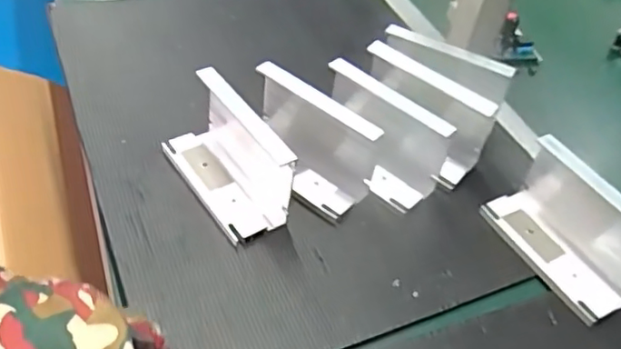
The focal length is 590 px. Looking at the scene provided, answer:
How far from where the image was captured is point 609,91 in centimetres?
75.4

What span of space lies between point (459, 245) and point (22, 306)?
0.334 metres

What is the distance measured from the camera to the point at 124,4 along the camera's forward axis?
691mm

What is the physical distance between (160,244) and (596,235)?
367 millimetres

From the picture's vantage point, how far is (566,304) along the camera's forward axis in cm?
46.4

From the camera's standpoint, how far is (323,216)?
503 mm

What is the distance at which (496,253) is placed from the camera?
49.5cm

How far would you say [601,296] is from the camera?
18.40 inches

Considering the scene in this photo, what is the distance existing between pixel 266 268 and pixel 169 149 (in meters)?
0.147

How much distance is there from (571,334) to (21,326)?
0.379 meters

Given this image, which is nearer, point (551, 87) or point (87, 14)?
point (87, 14)

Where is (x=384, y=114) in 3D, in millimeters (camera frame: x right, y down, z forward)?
(72, -59, 574)

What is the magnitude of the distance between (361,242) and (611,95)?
17.94 inches

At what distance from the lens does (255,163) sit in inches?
22.11

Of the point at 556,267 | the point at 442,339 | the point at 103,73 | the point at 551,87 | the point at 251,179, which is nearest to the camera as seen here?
the point at 442,339

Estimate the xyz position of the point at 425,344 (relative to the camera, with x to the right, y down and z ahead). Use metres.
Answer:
(0.084, 0.124, 0.430)

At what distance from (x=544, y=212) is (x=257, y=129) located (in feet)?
0.871

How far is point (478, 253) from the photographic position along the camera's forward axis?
49.4 centimetres

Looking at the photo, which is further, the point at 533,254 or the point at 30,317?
the point at 533,254

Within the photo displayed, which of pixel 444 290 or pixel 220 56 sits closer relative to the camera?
pixel 444 290

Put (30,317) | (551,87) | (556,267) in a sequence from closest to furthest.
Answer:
(30,317) → (556,267) → (551,87)

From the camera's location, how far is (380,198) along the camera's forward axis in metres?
0.519

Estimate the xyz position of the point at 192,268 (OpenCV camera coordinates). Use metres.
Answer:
(-0.092, 0.073, 0.461)
